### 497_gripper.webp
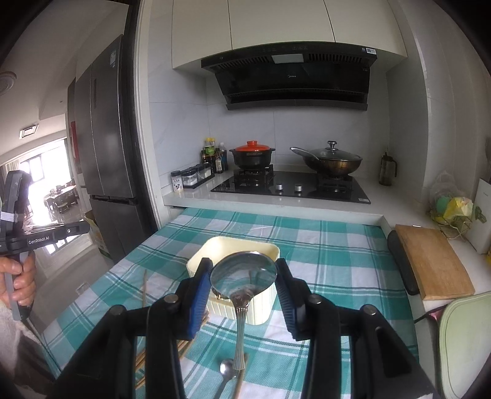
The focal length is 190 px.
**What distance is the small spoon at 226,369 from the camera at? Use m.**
0.238 m

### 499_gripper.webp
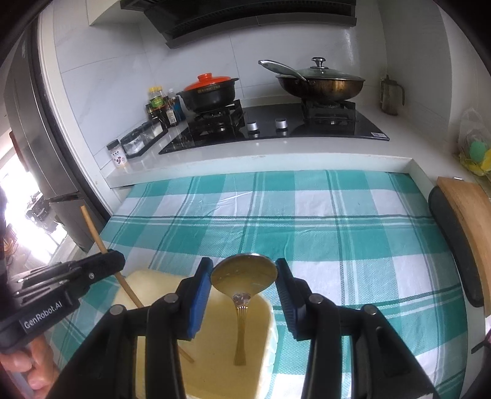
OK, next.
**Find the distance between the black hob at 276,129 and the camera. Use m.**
0.532 m

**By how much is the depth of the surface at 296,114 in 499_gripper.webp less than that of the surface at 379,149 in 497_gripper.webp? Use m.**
0.288 m

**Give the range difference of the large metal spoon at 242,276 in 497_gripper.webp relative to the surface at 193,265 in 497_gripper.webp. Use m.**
-0.239 m

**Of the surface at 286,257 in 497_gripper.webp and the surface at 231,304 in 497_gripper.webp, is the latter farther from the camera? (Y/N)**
N

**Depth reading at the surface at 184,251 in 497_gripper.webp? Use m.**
0.588 m

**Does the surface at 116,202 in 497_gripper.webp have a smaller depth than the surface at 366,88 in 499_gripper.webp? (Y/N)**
N

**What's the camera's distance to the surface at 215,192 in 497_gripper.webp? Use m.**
0.910 m

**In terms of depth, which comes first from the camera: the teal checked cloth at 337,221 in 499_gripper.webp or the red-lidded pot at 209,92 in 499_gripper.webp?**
The teal checked cloth

